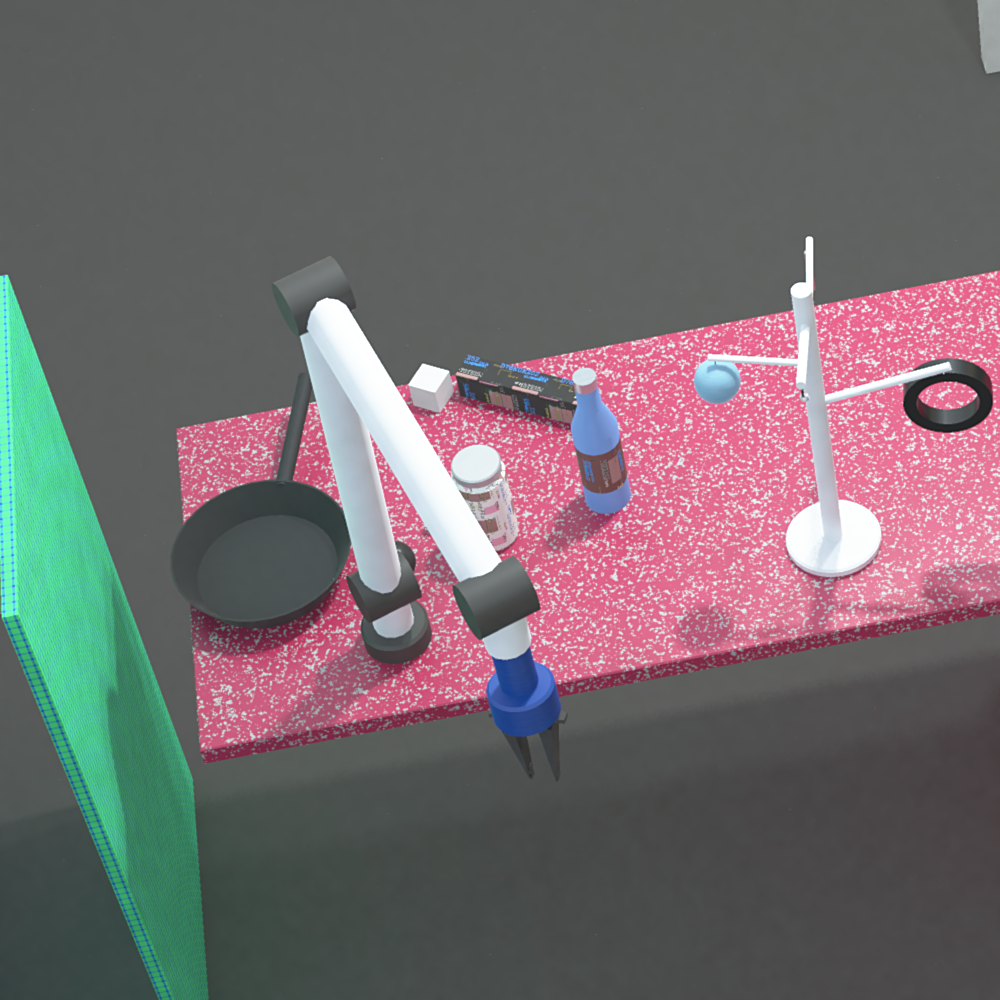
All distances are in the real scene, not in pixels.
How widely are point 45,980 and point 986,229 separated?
2.004m

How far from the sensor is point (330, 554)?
4658 mm

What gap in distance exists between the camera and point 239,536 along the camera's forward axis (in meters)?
4.703

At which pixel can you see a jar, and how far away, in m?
(486,492), 4.531 m

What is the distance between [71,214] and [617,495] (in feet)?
6.538

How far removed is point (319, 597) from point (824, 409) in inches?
27.77

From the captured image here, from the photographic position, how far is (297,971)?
5182mm

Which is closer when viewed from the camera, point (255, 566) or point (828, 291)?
point (255, 566)

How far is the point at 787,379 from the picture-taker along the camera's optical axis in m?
4.741

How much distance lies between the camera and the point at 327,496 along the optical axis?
467.0 cm

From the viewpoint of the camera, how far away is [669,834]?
5239 millimetres

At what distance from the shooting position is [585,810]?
529.1 cm

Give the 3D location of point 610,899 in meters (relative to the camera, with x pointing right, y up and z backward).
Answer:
(0.160, -0.580, -5.180)

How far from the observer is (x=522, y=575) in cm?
383.3

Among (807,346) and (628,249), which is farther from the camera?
(628,249)

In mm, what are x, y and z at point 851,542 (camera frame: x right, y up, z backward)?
(445, -54, -4522)

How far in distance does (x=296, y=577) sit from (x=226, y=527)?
0.136 metres

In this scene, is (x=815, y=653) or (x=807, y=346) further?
(x=815, y=653)
